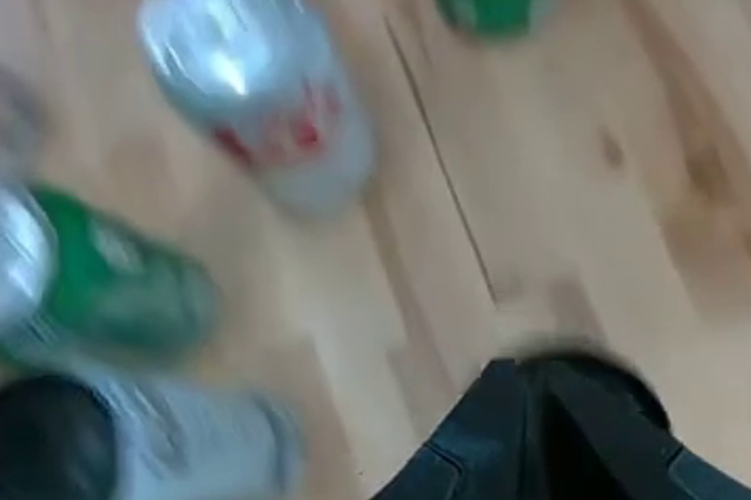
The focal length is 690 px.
To line up with the green can at (28, 277), the gripper should sidestep left.
Best lateral move for the gripper to clear the black lid at (20, 486): right.
